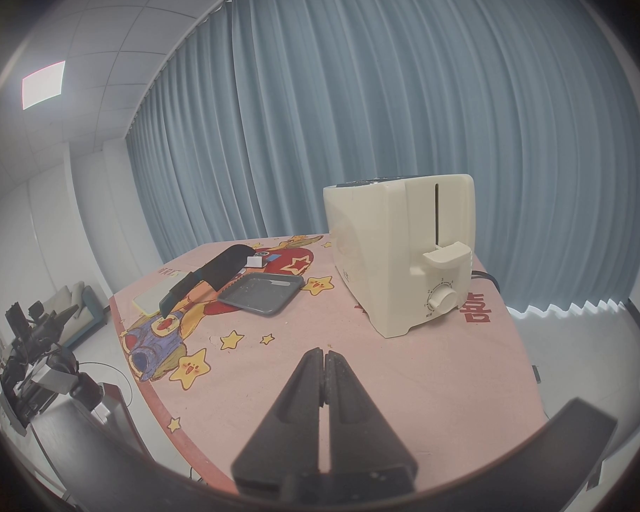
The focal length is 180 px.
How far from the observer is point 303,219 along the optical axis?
4.026 ft

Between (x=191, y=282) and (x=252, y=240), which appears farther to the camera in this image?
(x=252, y=240)

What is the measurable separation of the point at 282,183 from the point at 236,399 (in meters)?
1.181

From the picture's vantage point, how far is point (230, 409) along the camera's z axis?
0.138 m

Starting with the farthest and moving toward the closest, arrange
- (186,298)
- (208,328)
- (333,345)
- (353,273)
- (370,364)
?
(186,298)
(208,328)
(353,273)
(333,345)
(370,364)

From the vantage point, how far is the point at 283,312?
0.272 meters

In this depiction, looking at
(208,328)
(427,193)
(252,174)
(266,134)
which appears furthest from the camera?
(252,174)

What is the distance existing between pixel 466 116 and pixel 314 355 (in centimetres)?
111.3

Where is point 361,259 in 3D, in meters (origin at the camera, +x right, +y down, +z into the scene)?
(0.046, 0.004, 0.200)

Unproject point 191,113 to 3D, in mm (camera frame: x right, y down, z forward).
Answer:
(-1167, -1282, 1176)

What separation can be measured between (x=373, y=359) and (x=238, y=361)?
0.531 feet

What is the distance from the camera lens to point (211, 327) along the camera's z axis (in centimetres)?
26.4

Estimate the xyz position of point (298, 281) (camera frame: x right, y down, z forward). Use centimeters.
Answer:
(-4.0, 4.7, 33.3)

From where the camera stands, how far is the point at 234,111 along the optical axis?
1014mm

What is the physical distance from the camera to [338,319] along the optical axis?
0.237m

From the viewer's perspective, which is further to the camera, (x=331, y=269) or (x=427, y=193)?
(x=331, y=269)

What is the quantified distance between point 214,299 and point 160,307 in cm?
10.8

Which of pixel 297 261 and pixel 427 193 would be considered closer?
pixel 427 193

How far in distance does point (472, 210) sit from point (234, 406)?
12.30 inches

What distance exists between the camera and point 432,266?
157 millimetres

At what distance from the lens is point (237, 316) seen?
0.283 metres

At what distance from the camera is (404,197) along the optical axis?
0.438 feet

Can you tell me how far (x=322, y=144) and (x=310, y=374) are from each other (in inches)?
43.24
